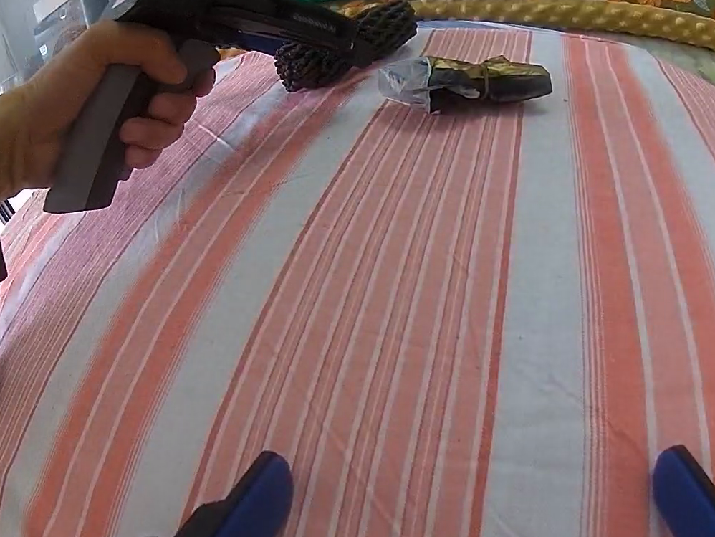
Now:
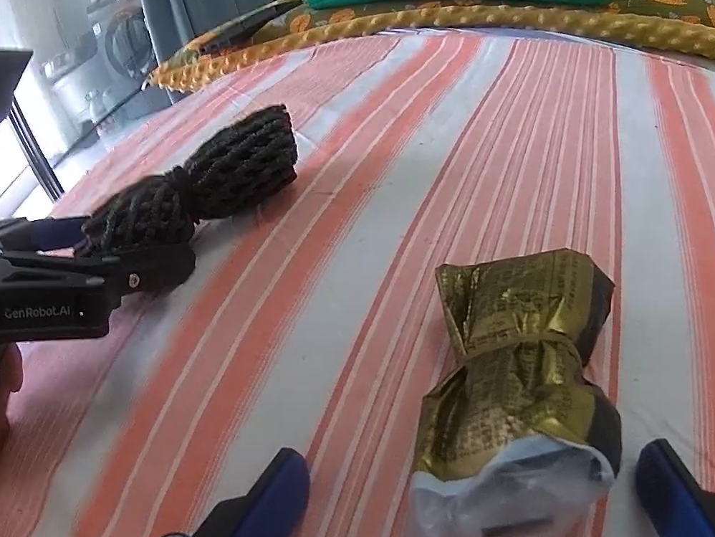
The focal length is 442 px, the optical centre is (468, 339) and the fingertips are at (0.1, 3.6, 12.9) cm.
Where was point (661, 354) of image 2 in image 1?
[552, 312]
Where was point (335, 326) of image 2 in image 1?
[242, 312]
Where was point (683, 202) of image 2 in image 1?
[584, 167]
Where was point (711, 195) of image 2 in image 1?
[615, 160]
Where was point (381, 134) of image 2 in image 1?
[294, 132]
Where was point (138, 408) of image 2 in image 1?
[74, 407]
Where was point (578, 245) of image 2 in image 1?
[469, 217]
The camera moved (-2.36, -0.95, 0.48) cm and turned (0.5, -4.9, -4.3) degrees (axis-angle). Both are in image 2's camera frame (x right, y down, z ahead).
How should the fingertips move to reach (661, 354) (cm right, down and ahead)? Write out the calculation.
Same point in image 1: (552, 312)
Lens distortion: too large to triangulate
Depth: about 13.2 cm
Right of the camera: about 6.2 cm
Down from the camera: about 0.5 cm
Offset = (right, down, depth) - fingertips = (6.2, 0.5, 13.2) - (0.1, 3.6, 12.9) = (6.1, -3.1, 0.3) cm
Between the fingers? no
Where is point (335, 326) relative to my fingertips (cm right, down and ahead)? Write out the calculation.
Same point in image 1: (242, 312)
Lens distortion: too large to triangulate
Depth: about 14.6 cm
Right of the camera = (x - centre x) * depth / focal length = (335 - 468) * 14.6 / 442 = -4.4 cm
Down from the camera = (y - centre y) * depth / focal length = (326 - 339) * 14.6 / 442 = -0.4 cm
Offset = (right, down, depth) - fingertips = (-4.4, -0.4, 14.6) - (0.1, 3.6, 12.9) = (-4.5, -4.0, 1.7) cm
Between the fingers? no
